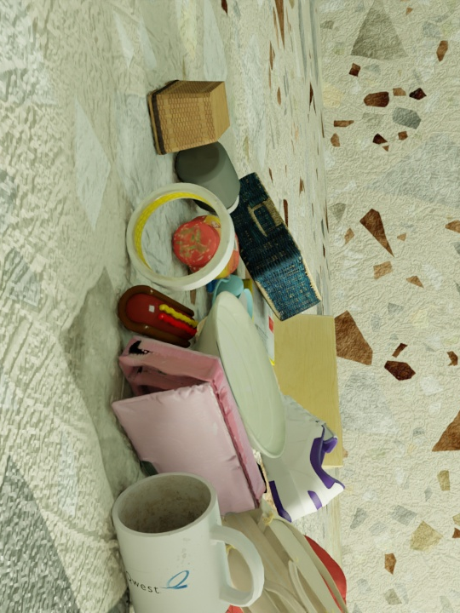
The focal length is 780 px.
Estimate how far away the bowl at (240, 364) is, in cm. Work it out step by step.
Endpoints: (209, 312), (284, 447)
Real size: about 15.8 cm
Size in the image = sqrt((284 - 209)^2 + (447 - 312)^2) = 154 px
Distance = focal length * real size / size in the image = 780 * 15.8 / 154 = 80.0 cm
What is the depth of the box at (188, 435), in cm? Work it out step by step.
Endpoints: (157, 340), (222, 513)
Real size: about 16.6 cm
Size in the image = sqrt((222 - 157)^2 + (513 - 340)^2) = 185 px
Distance = focal length * real size / size in the image = 780 * 16.6 / 185 = 70.0 cm
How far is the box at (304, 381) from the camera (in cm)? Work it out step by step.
Endpoints: (315, 315), (325, 467)
Real size: about 25.3 cm
Size in the image = sqrt((325 - 315)^2 + (467 - 315)^2) = 152 px
Distance = focal length * real size / size in the image = 780 * 25.3 / 152 = 129.8 cm
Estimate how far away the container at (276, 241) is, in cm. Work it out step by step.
Endpoints: (240, 180), (305, 311)
Real size: about 20.2 cm
Size in the image = sqrt((305 - 240)^2 + (311 - 180)^2) = 146 px
Distance = focal length * real size / size in the image = 780 * 20.2 / 146 = 107.9 cm
